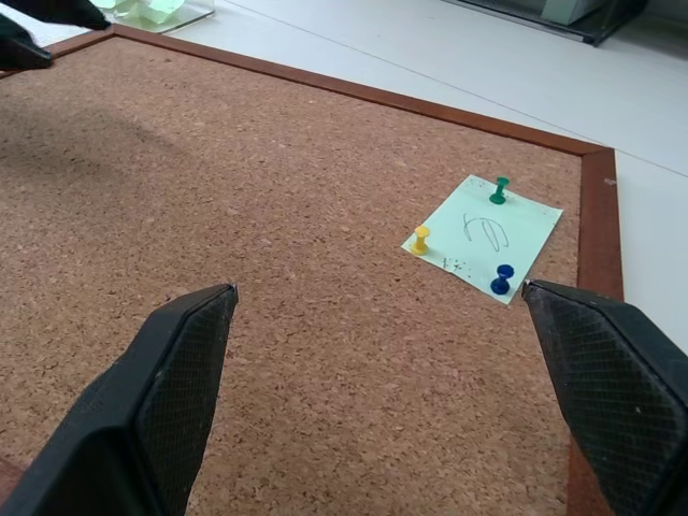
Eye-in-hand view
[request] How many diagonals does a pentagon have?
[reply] A pentagon has five diagonals.
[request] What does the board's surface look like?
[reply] It has a speckled, grainy brown cork texture.
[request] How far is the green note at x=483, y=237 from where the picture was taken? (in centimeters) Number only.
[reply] 19.0
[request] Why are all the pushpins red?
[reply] They aren't red; one is green, one is yellow and one is blue.
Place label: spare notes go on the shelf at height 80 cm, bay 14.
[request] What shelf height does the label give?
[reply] The label gives a shelf height of 80 cm.
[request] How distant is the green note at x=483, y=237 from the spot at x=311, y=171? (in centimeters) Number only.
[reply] 9.2
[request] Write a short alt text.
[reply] A pale green note is pinned to a wood-framed corkboard, with dark gripper fingers in the foreground.
